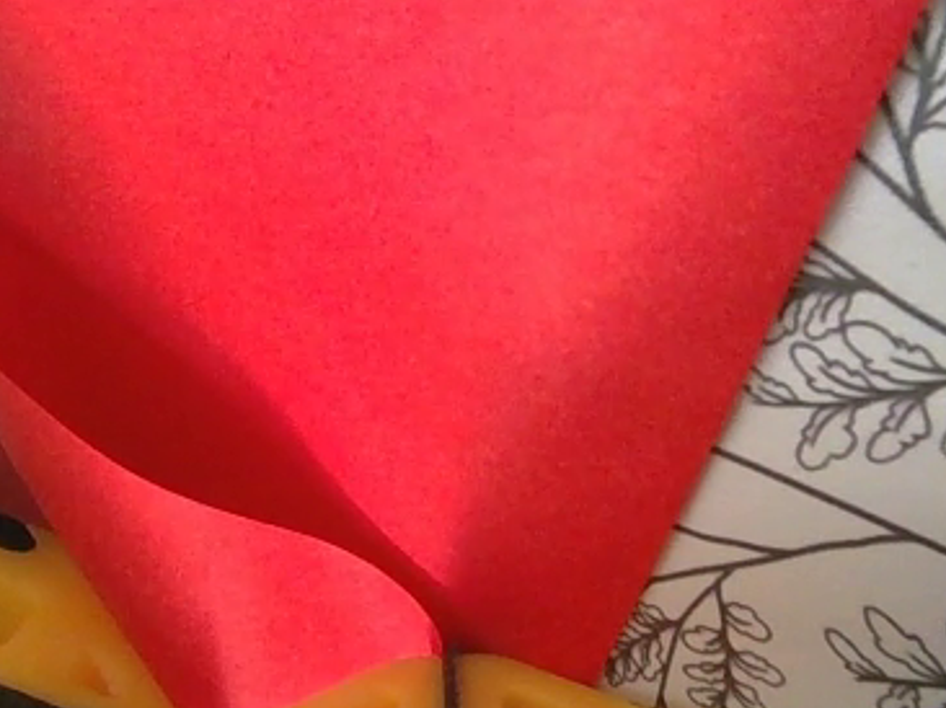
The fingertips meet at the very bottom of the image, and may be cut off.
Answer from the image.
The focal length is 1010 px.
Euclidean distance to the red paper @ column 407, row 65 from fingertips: 5.8cm
